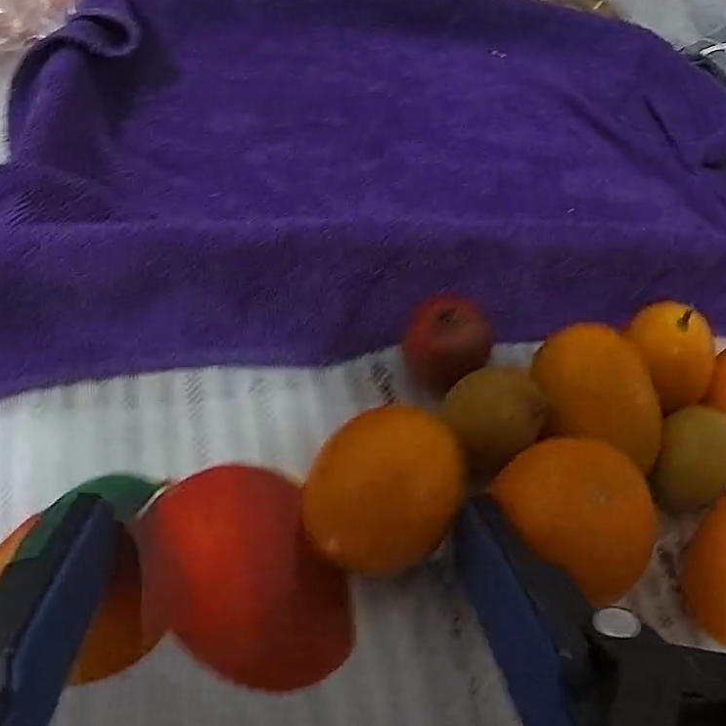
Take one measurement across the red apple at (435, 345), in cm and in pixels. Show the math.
Physical span ≈ 2.3 cm
Edges: (407, 367), (480, 313)
Span in the image = sqrt((480 - 407)^2 + (367 - 313)^2) = 91 px
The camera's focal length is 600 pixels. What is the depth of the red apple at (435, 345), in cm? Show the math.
Depth = focal length * physical span / span in the image = 600 * 2.3 / 91 = 15.2 cm
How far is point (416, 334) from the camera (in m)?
0.144
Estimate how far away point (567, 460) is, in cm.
11.2
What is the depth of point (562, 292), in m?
0.150
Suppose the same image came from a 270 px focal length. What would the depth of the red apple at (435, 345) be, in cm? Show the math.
Depth = focal length * physical span / span in the image = 270 * 2.3 / 91 = 6.8 cm
